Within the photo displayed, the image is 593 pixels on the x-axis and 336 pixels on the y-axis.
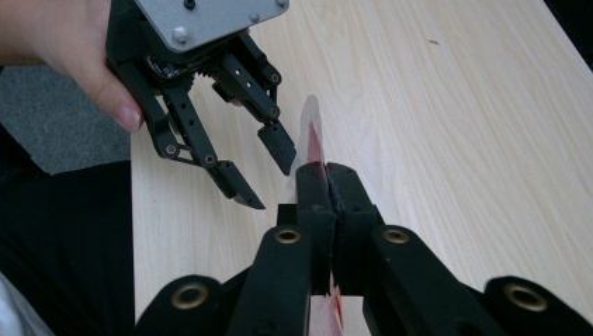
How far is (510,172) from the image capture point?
34.3 centimetres

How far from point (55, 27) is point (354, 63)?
294mm

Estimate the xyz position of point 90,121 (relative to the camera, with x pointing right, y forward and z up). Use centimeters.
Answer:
(-64.8, 95.4, 14.6)

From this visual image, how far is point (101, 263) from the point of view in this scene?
325mm

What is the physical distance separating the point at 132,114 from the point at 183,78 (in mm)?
34

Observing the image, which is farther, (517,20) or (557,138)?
(517,20)

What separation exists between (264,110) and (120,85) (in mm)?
83

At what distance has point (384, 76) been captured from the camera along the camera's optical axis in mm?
374

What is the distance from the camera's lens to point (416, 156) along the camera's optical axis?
33.6 centimetres

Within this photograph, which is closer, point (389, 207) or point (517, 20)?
point (389, 207)

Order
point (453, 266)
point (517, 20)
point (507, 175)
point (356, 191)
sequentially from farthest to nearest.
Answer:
point (517, 20) > point (507, 175) > point (453, 266) > point (356, 191)

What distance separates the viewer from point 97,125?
95.2 centimetres

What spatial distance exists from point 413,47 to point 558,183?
0.233 m

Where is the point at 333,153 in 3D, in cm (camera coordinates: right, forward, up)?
(4.0, 32.7, 1.5)

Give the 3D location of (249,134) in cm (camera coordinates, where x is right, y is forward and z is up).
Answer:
(-5.0, 32.3, 3.6)

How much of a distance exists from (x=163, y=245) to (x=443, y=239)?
267mm

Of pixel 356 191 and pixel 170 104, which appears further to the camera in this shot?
pixel 170 104

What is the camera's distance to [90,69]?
0.168 m

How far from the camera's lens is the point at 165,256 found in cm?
26.8

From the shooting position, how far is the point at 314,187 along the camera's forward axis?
9.1 centimetres

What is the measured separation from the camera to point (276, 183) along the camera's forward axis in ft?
1.003

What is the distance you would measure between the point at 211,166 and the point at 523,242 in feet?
1.059

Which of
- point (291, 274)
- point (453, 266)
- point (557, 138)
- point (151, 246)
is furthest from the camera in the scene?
point (557, 138)
